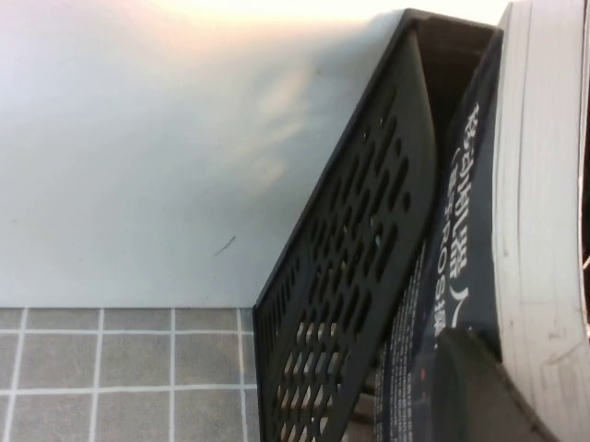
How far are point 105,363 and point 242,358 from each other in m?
0.10

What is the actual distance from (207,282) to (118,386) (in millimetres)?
96

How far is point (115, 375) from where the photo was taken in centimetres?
40.0

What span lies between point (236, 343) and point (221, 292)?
0.04m

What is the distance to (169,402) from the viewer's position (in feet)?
1.31

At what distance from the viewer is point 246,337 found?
0.45m

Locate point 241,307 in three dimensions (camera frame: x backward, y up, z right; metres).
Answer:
(-0.469, -0.067, -0.042)

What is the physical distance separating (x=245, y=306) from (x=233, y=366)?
57 mm

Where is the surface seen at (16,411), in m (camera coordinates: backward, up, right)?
(-0.367, -0.120, -0.180)

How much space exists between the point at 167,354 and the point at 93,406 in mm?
62

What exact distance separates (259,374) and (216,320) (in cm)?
5.8

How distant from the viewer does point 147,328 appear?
0.42 m

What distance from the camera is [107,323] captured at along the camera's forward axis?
41.7 centimetres

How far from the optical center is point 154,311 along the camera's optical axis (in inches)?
17.15

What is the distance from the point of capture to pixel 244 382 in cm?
42.4

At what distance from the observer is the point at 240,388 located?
42.1cm

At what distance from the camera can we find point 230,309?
45.6cm

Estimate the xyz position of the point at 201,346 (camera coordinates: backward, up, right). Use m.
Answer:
(-0.431, -0.092, -0.069)
